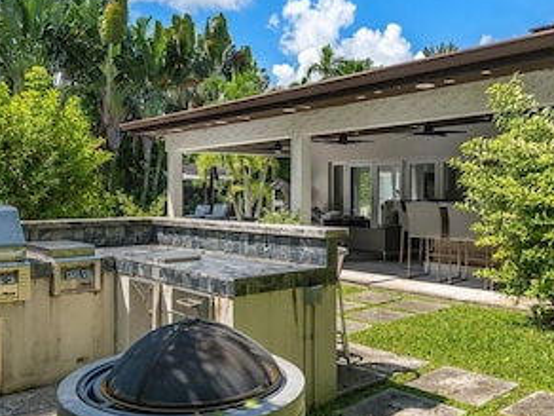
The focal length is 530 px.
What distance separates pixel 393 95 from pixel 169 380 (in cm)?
833

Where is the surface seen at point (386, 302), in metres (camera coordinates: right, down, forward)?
(1.72, 1.51, 8.61)

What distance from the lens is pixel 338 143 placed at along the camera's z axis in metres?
16.2

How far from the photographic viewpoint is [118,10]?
21.2m

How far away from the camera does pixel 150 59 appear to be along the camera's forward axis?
22831 mm

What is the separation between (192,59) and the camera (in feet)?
82.5

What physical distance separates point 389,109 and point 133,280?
21.3ft

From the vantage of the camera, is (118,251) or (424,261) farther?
(424,261)

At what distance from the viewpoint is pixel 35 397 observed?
4.56 m

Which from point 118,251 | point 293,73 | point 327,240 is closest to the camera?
point 327,240

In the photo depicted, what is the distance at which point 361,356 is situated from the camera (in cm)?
589

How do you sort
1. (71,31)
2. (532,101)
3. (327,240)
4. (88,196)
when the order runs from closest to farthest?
(327,240) → (532,101) → (88,196) → (71,31)

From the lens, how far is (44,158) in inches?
337

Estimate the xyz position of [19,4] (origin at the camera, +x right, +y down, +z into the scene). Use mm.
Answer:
(-9940, -7841, 19786)

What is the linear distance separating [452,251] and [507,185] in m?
3.74

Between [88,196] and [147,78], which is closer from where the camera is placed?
[88,196]

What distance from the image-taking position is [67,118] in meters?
8.94

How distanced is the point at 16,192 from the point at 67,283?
13.7 ft

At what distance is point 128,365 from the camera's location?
2.25 m

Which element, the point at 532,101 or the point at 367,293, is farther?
the point at 367,293

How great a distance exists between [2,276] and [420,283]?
7563mm

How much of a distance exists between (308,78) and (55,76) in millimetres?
12778

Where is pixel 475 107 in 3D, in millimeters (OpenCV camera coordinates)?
(3145, -1619, 8598)
